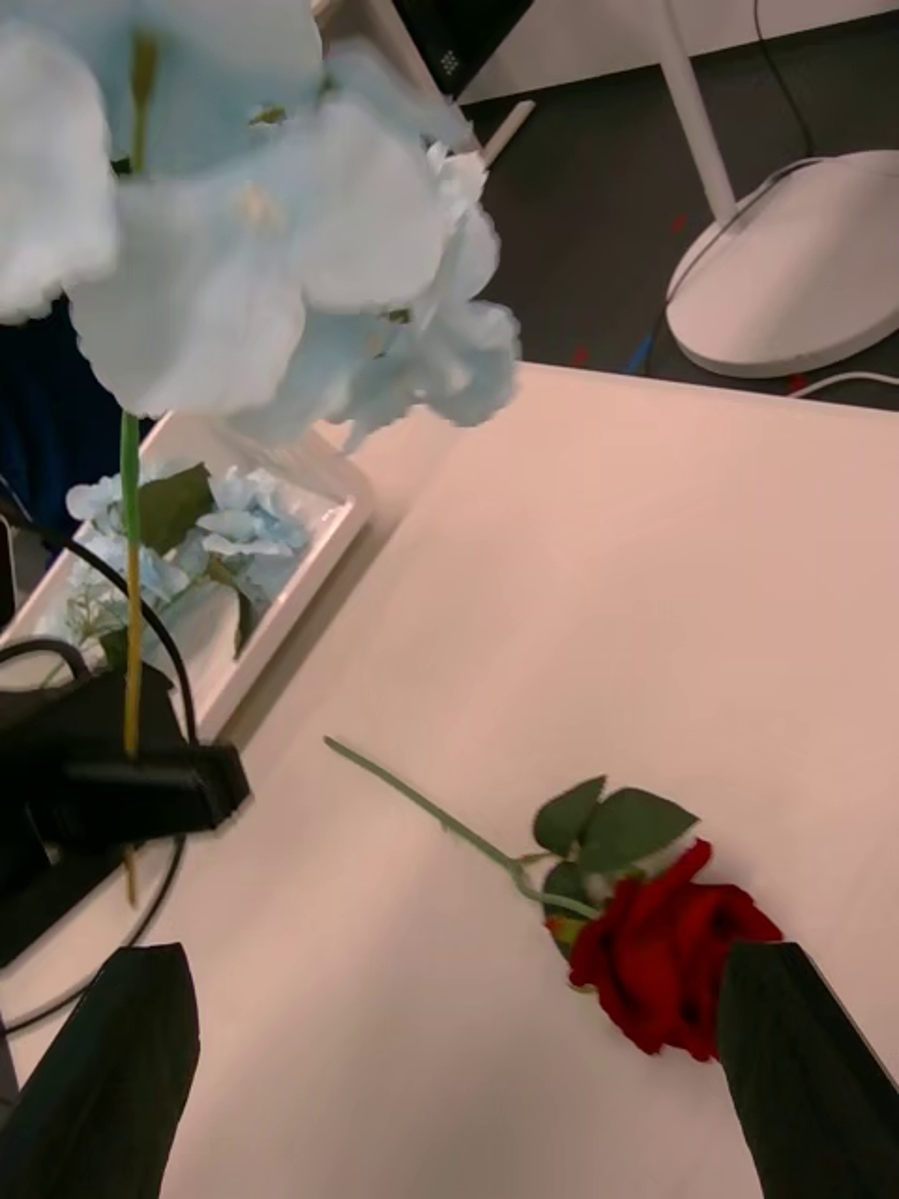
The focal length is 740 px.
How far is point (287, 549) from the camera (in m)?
0.644
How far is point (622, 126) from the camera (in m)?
2.248
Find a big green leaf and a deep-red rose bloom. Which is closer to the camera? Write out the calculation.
Big green leaf: pixel (628, 827), depth ≈ 35.7 cm
Deep-red rose bloom: pixel (660, 963), depth ≈ 29.4 cm
Comparison: 29.4 < 35.7
Closer to the camera: deep-red rose bloom
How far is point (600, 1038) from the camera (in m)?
0.353
